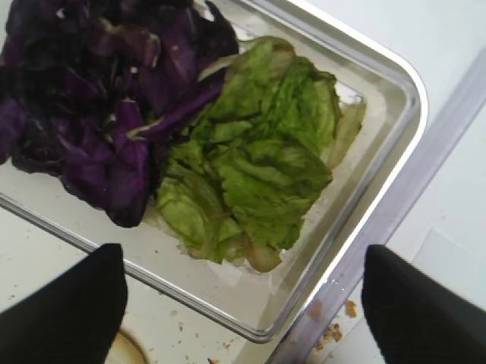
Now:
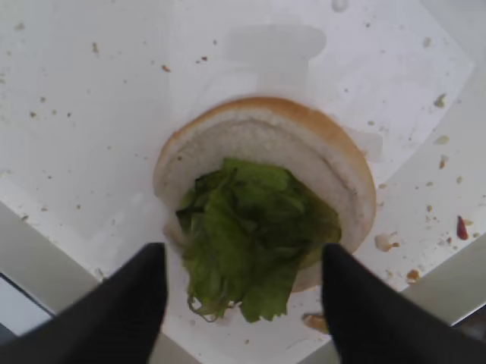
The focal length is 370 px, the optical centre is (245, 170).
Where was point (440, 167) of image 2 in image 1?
[179, 329]
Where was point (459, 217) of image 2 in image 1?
[206, 358]
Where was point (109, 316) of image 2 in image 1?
on the gripper
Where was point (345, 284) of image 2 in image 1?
on the gripper
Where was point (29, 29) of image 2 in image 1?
out of view
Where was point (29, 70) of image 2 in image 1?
out of view
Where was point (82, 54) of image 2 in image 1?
out of view
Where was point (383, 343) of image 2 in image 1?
on the gripper
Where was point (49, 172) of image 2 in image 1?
out of view
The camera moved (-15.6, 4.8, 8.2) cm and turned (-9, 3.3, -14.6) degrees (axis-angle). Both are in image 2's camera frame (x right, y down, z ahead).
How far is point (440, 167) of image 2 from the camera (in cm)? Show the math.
In image 1: (179, 329)
Lens distortion: small
Without the rotation = (179, 329) rotated by (9, -3.3, 14.6) degrees = (131, 243)
Shift in x = 131 - 440 = -309 px
Pixels from centre = 131 - 245 = -114 px
Depth = (focal length * move right - pixels from centre * move ahead) / shift = (370 * (-15.6) - (-114) * 8.2) / (-309) = (-5772 - (-934.8)) / (-309) = -4837.2 / (-309) = 15.7 cm
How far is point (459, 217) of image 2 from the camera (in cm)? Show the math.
In image 1: (206, 358)
Lens distortion: small
Without the rotation = (206, 358) rotated by (9, -3.3, 14.6) degrees = (151, 275)
Shift in x = 151 - 459 = -308 px
Pixels from centre = 151 - 245 = -94 px
Depth = (focal length * move right - pixels from centre * move ahead) / shift = (370 * (-15.6) - (-94) * 8.2) / (-308) = (-5772 - (-770.8)) / (-308) = -5001.2 / (-308) = 16.2 cm
